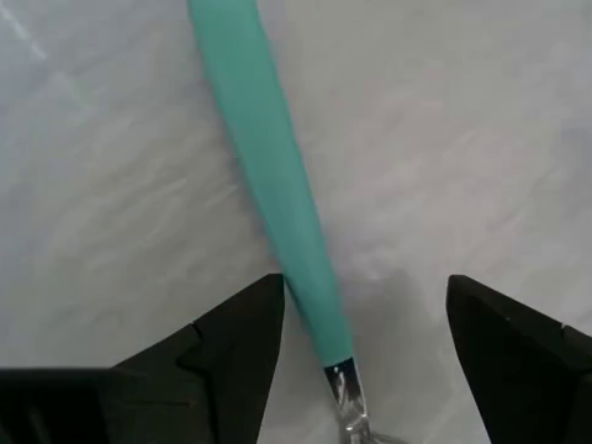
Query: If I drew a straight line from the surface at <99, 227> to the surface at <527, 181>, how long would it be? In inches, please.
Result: ~5.2in
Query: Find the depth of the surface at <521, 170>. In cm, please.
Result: ~12.7cm
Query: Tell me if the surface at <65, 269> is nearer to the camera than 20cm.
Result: Yes
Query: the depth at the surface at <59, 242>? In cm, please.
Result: ~10.8cm
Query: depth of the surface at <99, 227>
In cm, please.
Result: ~11.0cm
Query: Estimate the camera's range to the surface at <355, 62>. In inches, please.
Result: ~4.8in
